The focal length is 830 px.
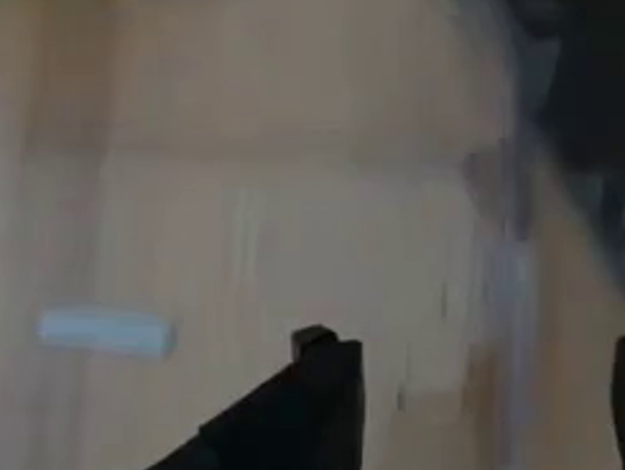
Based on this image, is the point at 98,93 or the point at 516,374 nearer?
the point at 516,374

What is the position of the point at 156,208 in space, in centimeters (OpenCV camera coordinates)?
(-4.3, -0.8, 24.2)

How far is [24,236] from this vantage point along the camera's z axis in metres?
0.252

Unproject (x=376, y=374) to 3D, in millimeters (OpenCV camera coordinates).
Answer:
(17, 36, 216)

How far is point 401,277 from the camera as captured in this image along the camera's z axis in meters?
0.217

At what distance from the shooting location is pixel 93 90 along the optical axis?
0.254 metres

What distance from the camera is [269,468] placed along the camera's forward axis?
69 mm

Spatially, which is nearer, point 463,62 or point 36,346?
point 463,62

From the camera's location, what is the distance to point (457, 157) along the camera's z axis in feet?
0.714

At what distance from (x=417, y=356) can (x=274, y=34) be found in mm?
100

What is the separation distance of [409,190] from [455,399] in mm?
56

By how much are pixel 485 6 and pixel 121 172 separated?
0.372ft

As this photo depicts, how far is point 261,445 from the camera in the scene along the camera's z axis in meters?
0.074

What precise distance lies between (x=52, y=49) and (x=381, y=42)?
0.101m

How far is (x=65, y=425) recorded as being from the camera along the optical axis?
23.9 centimetres

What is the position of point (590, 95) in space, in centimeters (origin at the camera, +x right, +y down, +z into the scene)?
(7.3, -3.6, 20.8)

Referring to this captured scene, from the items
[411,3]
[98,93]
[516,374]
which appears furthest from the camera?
[98,93]

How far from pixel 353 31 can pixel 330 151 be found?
35 mm

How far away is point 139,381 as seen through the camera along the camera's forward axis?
0.235 metres

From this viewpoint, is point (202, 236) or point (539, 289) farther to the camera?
point (202, 236)

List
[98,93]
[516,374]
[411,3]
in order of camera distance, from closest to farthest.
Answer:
[516,374] → [411,3] → [98,93]

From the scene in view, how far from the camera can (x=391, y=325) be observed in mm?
216

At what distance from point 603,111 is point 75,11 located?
15.9 centimetres
